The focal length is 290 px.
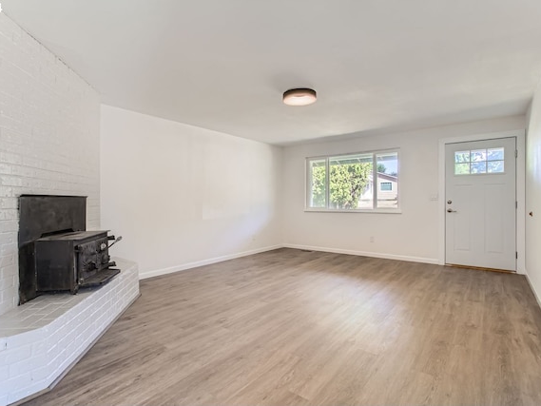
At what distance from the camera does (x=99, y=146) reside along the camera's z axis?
3.47m

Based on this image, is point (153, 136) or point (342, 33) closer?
point (342, 33)

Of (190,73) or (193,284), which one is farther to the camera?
(193,284)

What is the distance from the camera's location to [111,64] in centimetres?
259

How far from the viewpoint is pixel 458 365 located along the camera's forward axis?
1945 millimetres

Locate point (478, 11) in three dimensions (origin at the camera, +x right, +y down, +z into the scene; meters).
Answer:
(1.34, -1.23, 1.92)

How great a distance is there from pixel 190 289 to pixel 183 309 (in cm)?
65

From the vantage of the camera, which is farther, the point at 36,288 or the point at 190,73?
the point at 190,73

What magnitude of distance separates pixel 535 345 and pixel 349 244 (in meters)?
3.69

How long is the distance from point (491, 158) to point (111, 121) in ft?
17.9

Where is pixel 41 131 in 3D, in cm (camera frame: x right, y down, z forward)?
(-185, -58, 231)

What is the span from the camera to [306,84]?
3.05m

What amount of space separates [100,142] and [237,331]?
2.77 m

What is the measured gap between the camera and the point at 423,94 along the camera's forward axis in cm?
341

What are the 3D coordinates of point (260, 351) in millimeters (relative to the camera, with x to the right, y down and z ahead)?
(-71, 1071, 2107)

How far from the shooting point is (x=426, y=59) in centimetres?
256

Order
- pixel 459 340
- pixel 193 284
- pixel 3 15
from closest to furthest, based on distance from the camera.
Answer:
pixel 3 15, pixel 459 340, pixel 193 284

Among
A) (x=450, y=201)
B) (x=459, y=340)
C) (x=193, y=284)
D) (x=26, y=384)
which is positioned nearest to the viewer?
(x=26, y=384)

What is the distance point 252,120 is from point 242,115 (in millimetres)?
280

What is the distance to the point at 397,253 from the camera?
17.5 feet

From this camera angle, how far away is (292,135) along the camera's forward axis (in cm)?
550

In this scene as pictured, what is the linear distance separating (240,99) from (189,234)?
2.27 meters

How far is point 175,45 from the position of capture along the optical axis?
2.26 metres
